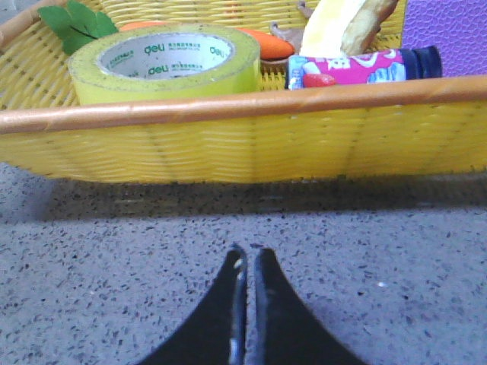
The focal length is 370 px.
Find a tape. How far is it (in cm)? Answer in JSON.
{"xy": [168, 62], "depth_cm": 26.5}
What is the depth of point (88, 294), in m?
0.160
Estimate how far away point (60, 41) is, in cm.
29.1
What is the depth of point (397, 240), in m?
0.174
